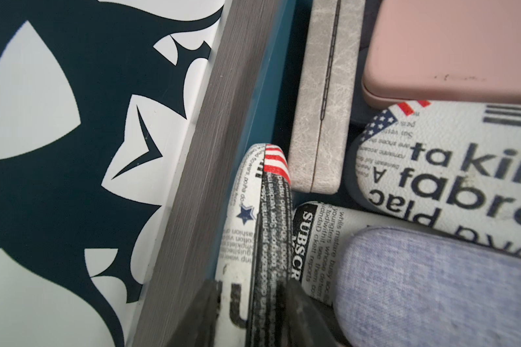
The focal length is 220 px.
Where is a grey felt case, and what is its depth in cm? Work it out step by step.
Location: (329, 65)
Opposite edges: (300, 81), (353, 88)
Apparent size = sqrt((353 - 300)^2 + (88 - 81)^2) = 53 px
Physical size ≈ 3.1 cm
Depth = focal length * physical size / apparent size = 220 * 3.1 / 53 = 12.9 cm
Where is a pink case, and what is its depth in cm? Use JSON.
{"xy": [462, 42], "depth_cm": 10.8}
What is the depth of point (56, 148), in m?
0.203
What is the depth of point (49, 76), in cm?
19.3
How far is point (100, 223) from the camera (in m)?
0.240
